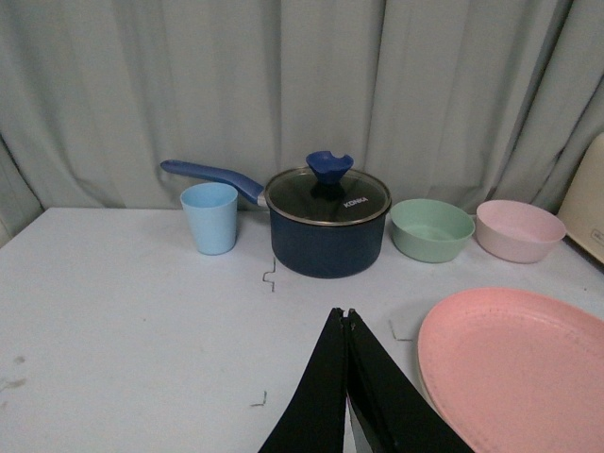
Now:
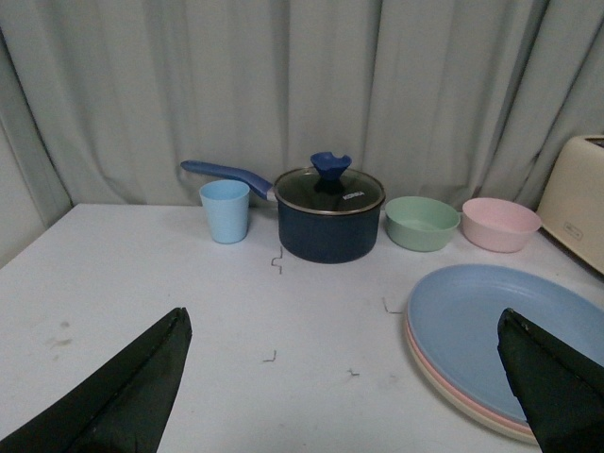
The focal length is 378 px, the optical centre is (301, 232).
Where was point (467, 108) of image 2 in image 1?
[484, 100]
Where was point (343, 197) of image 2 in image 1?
[344, 204]
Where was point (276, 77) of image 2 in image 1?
[266, 66]
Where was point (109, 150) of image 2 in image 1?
[79, 149]
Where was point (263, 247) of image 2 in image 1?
[254, 259]
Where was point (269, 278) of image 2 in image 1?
[260, 298]
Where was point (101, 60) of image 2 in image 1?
[63, 46]
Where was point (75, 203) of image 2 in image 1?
[45, 207]
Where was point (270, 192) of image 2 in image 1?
[261, 197]
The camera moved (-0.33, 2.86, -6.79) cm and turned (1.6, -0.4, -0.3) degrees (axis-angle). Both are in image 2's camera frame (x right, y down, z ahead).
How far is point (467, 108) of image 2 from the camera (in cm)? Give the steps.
In image 1: (484, 100)
Lens distortion: small
With the camera's turn undone = (484, 100) rotated by (-1.6, 0.4, 0.3) degrees = (486, 112)
Shift in x = 486 - 467 = 19 px
Pixels from centre = 486 - 301 = 185 px
Depth = (focal length * move right - pixels from centre * move ahead) / shift = (378 * (-0.33) - 185 * (-6.79)) / 19 = (-124.74 - (-1256.15)) / 19 = 1131.41 / 19 = 59.5 cm
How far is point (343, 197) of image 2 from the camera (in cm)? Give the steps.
In image 1: (344, 204)
Lens distortion: small
With the camera's turn undone = (344, 204) rotated by (-1.6, 0.4, 0.3) degrees = (347, 215)
Shift in y = 215 - 197 = 18 px
Pixels from centre = 215 - 232 = -17 px
Depth = (focal length * move down - pixels from centre * move ahead) / shift = (378 * 2.86 - (-17) * (-6.79)) / 18 = (1081.08 - 115.43) / 18 = 965.65 / 18 = 53.6 cm
